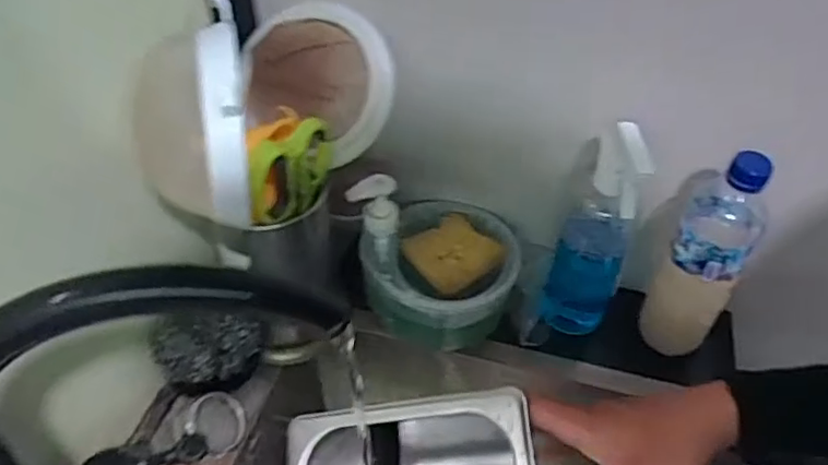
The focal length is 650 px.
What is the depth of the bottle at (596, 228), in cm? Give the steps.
Endpoints: (631, 122), (563, 335)
Actual size ~ 20.2 cm
Size in pixels = sqrt((631 - 563)**2 + (335 - 122)**2) = 224 px
Distance = focal length * actual size / size in pixels = 650 * 20.2 / 224 = 58.6 cm
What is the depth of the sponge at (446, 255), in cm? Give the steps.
Endpoints: (416, 277), (493, 236)
Actual size ~ 8.5 cm
Size in pixels = sqrt((493 - 416)**2 + (277 - 236)**2) = 87 px
Distance = focal length * actual size / size in pixels = 650 * 8.5 / 87 = 63.5 cm
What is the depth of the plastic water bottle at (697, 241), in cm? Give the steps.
Endpoints: (755, 150), (655, 351)
Actual size ~ 20.2 cm
Size in pixels = sqrt((755 - 655)**2 + (351 - 150)**2) = 225 px
Distance = focal length * actual size / size in pixels = 650 * 20.2 / 225 = 58.4 cm
